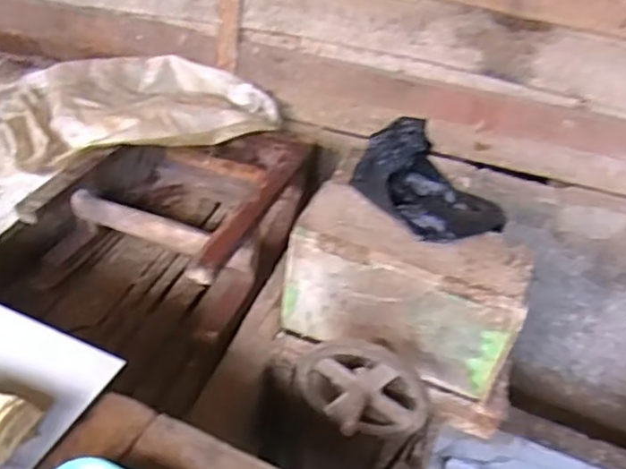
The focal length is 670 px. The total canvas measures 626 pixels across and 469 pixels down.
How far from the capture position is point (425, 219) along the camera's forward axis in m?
0.990

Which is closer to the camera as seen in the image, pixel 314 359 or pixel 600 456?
pixel 314 359

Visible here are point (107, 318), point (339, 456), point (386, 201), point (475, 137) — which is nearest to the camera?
point (386, 201)

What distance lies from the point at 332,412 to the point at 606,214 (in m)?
0.993

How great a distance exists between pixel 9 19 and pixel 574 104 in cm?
161.0

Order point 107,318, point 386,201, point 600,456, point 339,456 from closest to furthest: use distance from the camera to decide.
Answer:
point 386,201 < point 339,456 < point 107,318 < point 600,456

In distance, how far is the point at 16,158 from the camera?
5.019ft

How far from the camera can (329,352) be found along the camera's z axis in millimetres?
1011

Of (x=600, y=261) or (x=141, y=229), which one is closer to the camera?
(x=141, y=229)

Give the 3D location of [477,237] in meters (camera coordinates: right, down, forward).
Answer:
(0.251, 0.005, 1.039)

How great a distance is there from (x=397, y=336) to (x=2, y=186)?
96.2 cm

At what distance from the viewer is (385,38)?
1662mm

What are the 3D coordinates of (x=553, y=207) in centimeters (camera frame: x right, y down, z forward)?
(59.9, -6.8, 170.9)

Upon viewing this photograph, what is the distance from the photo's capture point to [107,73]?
1.799m

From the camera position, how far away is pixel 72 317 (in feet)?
4.737

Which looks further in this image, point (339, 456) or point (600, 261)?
point (600, 261)

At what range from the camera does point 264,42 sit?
5.794ft

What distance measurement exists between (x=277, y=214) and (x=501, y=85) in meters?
0.625

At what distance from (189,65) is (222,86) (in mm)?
119

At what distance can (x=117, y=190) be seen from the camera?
175.9 cm

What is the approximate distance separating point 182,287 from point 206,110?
0.446 metres

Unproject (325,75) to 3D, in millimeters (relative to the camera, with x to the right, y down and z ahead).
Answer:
(33, -422, 1782)

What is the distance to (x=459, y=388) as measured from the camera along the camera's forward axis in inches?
42.84
